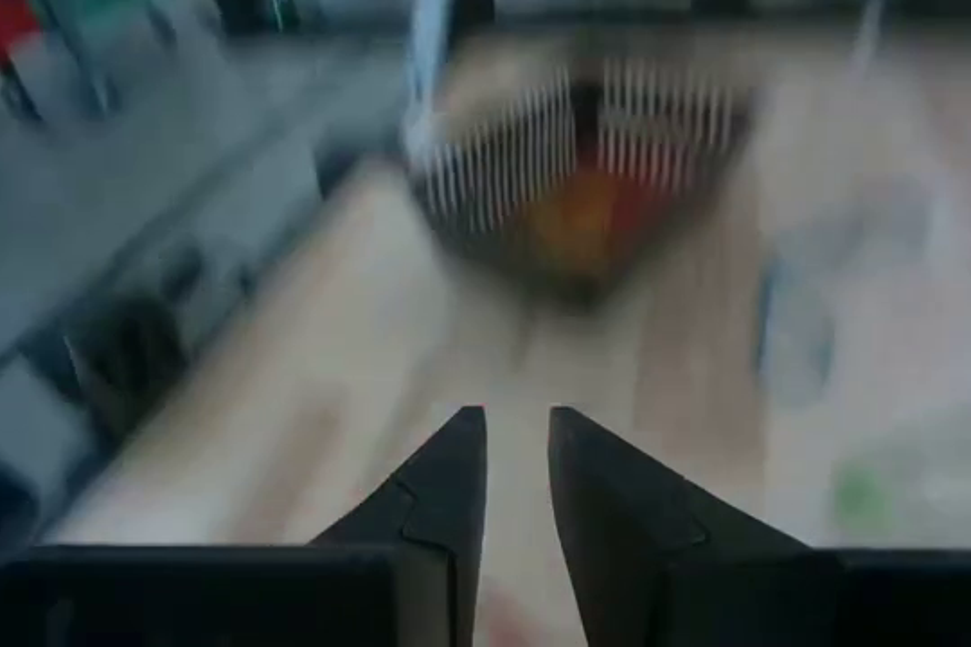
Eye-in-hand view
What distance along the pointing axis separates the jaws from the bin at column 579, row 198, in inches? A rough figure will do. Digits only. 8
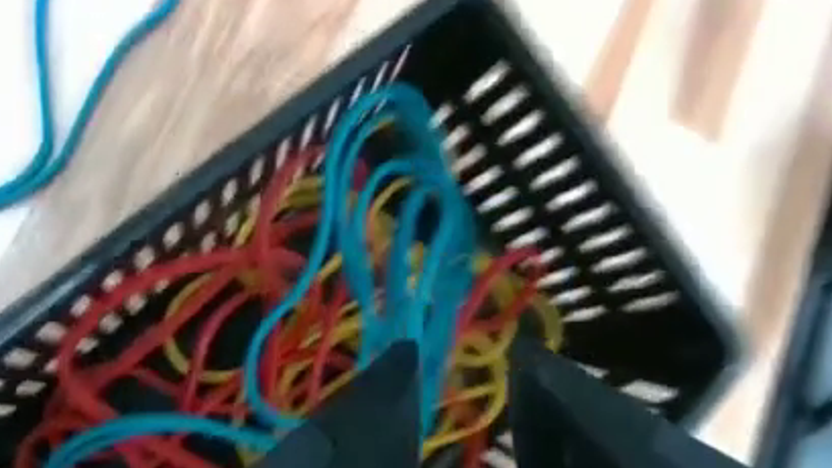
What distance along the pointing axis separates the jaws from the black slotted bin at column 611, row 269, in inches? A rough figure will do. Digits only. 2
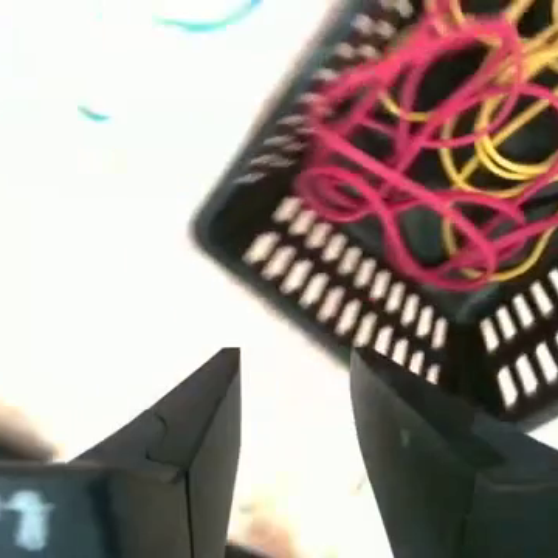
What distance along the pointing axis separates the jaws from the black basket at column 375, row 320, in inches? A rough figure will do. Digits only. 2
